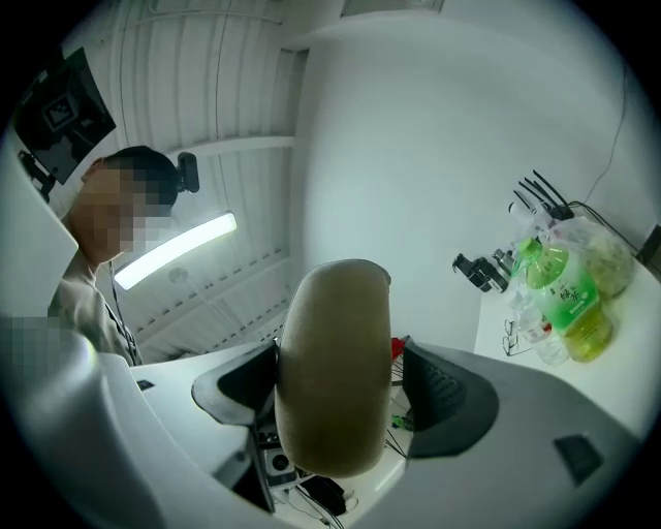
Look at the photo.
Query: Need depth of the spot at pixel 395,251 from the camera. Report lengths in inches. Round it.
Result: Roughly 45 in from the viewpoint.
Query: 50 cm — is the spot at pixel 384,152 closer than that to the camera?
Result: no
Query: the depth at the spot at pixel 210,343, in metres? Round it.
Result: About 2.52 m from the camera.
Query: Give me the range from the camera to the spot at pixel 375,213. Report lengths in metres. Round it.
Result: It's 1.11 m away.
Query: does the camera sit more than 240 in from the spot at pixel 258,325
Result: no
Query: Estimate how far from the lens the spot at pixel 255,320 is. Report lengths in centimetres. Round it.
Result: The spot at pixel 255,320 sits about 334 cm away.
